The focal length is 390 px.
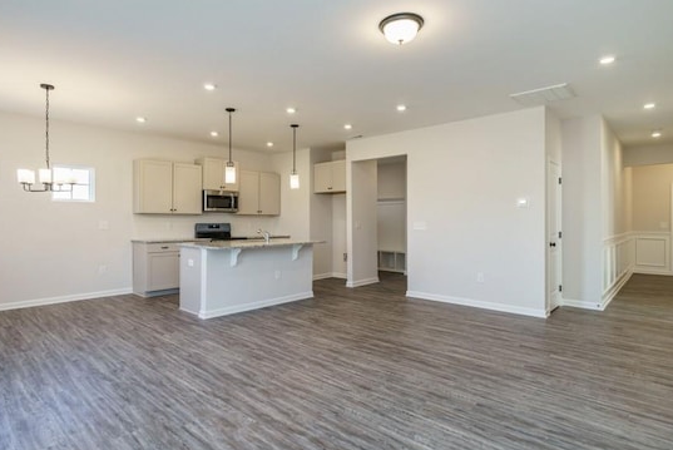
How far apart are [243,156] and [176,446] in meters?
6.72

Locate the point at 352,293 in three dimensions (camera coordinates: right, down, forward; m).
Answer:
(0.27, 1.18, 6.63)

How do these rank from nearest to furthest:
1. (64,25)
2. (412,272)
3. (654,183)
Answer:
1. (64,25)
2. (412,272)
3. (654,183)

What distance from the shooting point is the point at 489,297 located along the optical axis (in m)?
5.61

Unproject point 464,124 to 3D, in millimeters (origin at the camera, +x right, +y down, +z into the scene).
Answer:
(1876, -1476, 5815)

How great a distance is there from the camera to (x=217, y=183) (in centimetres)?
739

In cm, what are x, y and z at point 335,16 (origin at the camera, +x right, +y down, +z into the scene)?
(-1, -152, 285)

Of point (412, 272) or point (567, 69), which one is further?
point (412, 272)

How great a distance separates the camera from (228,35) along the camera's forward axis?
124 inches

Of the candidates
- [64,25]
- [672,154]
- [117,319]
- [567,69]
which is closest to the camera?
[64,25]

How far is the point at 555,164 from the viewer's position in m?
5.65

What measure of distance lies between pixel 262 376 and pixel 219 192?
4965 millimetres

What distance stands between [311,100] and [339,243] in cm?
417

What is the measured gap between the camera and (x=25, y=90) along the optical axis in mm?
4394

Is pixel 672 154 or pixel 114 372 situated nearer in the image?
pixel 114 372

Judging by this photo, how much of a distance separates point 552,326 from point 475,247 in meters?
1.46

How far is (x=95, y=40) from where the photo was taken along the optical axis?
3174 mm

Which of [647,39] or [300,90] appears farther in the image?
[300,90]

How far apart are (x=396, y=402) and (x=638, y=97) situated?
4716mm

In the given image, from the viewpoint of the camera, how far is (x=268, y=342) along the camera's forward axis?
3.98 meters

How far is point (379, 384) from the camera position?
3.01 meters

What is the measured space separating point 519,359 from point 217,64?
12.9 ft

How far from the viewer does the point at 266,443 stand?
2211 millimetres
